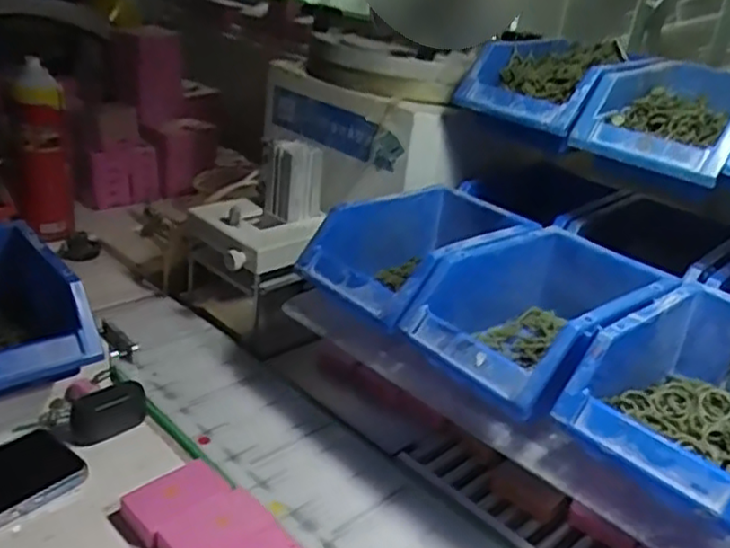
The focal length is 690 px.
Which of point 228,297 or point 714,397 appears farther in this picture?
point 228,297

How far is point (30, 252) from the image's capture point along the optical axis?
0.618 m

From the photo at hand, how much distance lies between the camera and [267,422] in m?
0.594

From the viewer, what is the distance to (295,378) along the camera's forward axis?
68.1 centimetres

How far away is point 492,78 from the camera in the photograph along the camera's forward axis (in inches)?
25.26

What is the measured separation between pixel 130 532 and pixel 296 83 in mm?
518

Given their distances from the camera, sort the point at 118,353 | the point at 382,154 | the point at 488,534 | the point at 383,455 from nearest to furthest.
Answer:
the point at 488,534 → the point at 383,455 → the point at 118,353 → the point at 382,154

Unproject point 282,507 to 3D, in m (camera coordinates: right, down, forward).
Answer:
(-0.061, 0.173, 0.511)

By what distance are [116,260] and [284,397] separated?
1.441 feet

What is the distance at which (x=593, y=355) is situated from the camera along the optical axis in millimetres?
427

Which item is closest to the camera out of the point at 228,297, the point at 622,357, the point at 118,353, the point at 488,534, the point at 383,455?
the point at 622,357

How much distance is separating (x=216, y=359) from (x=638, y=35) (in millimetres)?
777

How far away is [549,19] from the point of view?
1103 millimetres

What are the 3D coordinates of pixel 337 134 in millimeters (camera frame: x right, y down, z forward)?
(-30, -153, 752)

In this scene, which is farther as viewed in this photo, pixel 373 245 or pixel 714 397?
pixel 373 245

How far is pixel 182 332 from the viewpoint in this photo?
732 mm

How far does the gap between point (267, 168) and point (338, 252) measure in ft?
0.598

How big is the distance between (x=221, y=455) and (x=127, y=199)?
69.6 cm

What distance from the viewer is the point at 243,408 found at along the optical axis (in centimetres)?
60.8

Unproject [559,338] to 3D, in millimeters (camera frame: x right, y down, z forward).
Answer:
(124, 41, 434)

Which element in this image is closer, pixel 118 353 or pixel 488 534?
pixel 488 534

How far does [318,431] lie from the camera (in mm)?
593

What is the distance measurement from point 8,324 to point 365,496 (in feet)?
1.114
